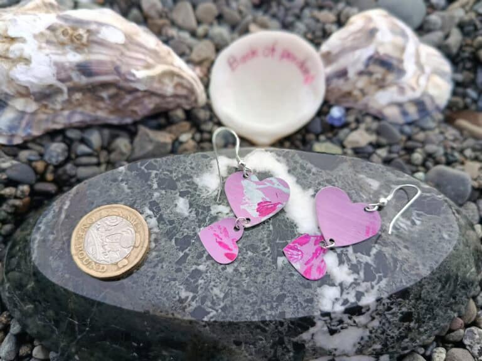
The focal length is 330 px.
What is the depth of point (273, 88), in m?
0.158
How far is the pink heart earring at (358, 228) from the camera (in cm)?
11.2
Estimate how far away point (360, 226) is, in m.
0.110
